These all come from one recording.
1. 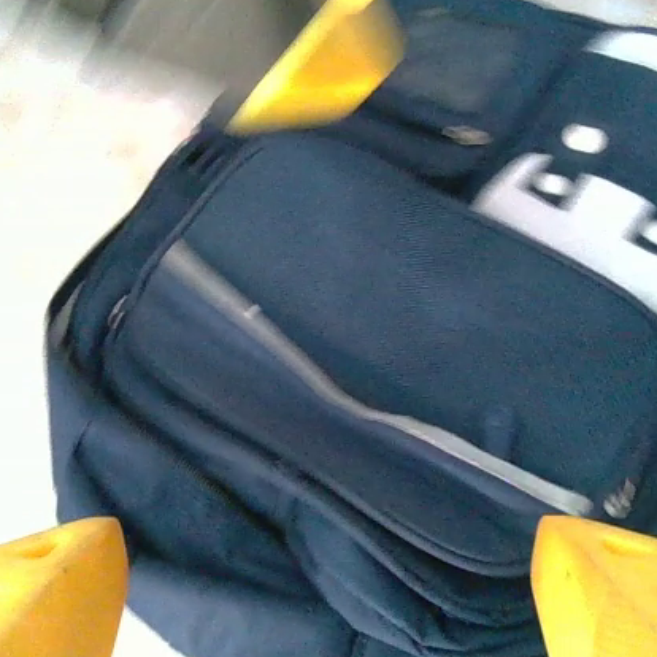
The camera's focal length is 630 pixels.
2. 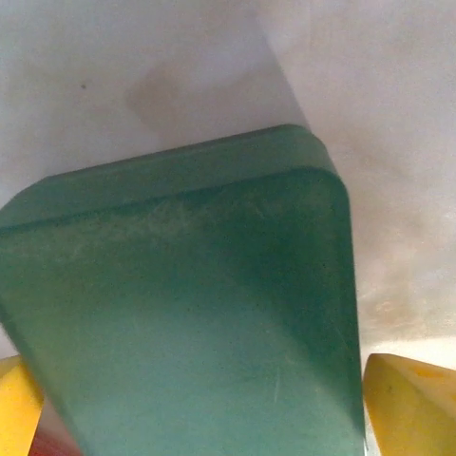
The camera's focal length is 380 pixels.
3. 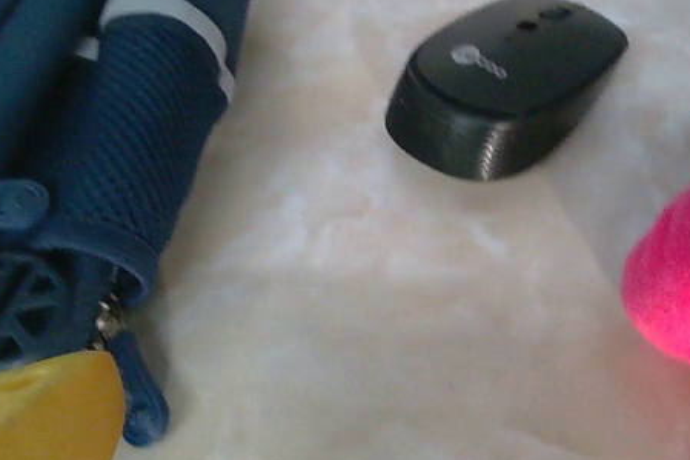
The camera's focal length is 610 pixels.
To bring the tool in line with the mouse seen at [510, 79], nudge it right.
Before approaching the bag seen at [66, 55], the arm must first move 10.6cm to the left and 2.1cm up.
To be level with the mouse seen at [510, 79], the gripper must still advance 11.6cm.
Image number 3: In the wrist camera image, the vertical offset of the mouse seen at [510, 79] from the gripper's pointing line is 1.0cm up.
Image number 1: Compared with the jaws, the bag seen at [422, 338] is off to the right.
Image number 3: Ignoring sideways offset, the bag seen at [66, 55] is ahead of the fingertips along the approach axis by 10.7cm.
